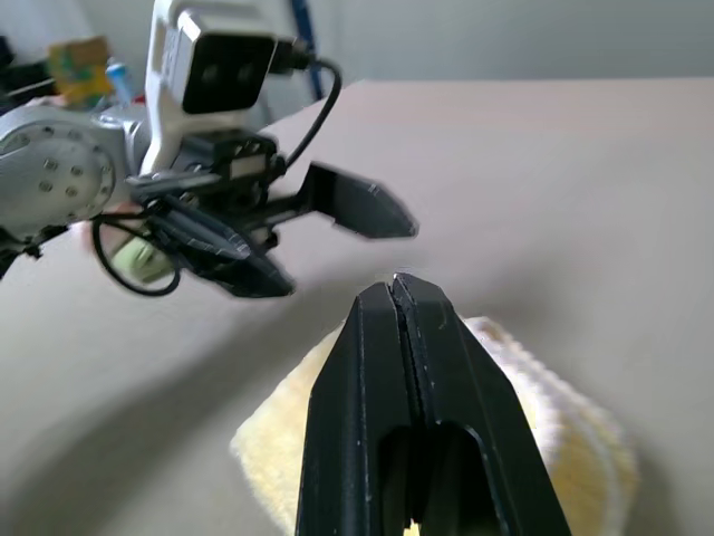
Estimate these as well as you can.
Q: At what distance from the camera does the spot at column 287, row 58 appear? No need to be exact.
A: 21 cm.
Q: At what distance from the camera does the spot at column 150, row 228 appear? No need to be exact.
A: 21 cm.
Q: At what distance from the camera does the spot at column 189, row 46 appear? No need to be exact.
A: 17 cm.
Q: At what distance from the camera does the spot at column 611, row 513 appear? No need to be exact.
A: 16 cm.
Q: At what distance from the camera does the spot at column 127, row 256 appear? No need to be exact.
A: 42 cm.
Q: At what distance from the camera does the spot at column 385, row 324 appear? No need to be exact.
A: 7 cm.
